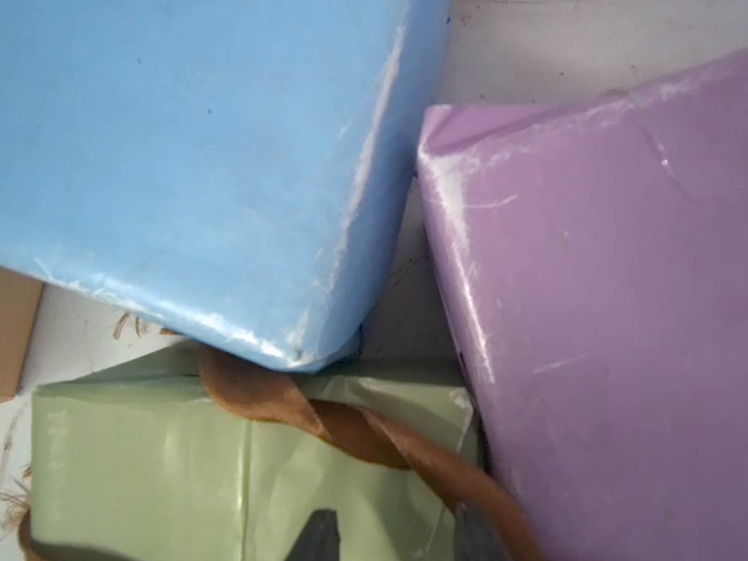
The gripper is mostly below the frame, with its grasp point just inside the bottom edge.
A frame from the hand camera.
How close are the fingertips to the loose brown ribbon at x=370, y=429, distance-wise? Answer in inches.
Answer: around 0.9 inches
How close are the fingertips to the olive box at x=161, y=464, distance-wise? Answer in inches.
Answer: around 2.6 inches
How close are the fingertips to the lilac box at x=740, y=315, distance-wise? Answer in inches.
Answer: around 3.5 inches
